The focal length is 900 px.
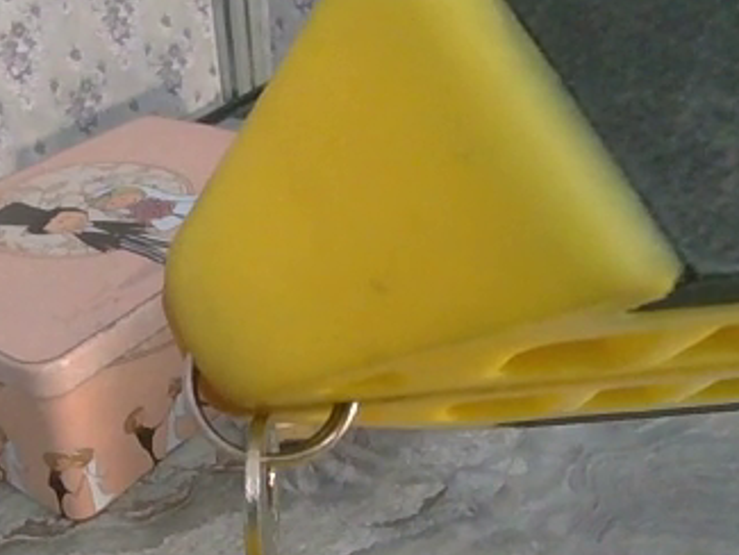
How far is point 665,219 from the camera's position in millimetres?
57

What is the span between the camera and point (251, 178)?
2.79 inches

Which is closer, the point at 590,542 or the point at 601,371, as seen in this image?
the point at 601,371

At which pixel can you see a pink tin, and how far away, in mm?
[1, 328], 362 mm

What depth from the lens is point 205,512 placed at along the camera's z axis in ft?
1.270

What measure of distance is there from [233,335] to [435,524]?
1.074 ft

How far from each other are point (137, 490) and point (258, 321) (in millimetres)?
354

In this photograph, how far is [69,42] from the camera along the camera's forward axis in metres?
0.740

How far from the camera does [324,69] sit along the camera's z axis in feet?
0.217

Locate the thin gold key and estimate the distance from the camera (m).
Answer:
(260, 533), 0.082 m

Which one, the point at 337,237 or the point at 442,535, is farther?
the point at 442,535

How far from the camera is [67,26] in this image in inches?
28.90

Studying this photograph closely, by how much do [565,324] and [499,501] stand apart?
35.0 centimetres

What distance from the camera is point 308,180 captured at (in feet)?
0.222

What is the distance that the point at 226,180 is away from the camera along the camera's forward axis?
73mm

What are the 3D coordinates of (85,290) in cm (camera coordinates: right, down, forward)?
(-12.7, 0.6, 38.8)

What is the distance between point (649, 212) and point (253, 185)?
0.097ft

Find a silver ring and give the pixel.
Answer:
(308, 433)

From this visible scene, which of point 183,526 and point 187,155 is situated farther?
point 187,155

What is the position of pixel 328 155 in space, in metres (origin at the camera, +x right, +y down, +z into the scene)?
(-0.003, -0.009, 0.066)
